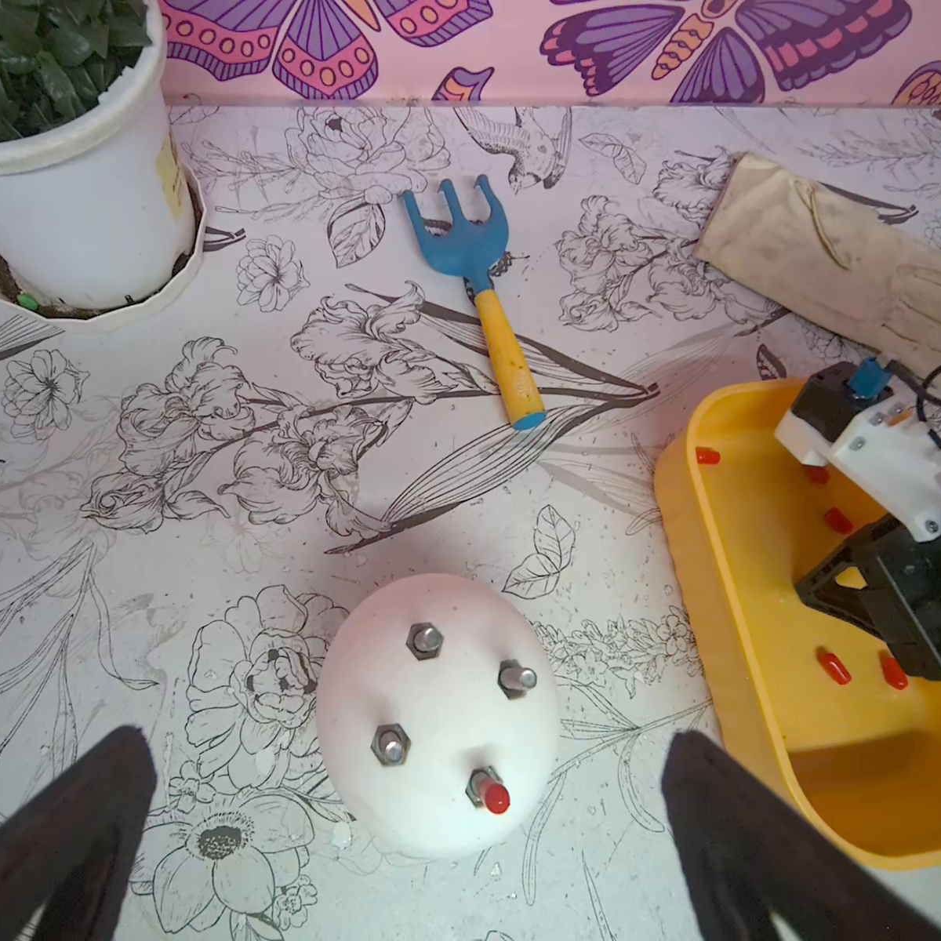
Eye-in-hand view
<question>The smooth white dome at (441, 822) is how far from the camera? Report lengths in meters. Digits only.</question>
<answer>0.208</answer>
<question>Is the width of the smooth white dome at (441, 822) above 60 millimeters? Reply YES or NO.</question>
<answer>YES</answer>
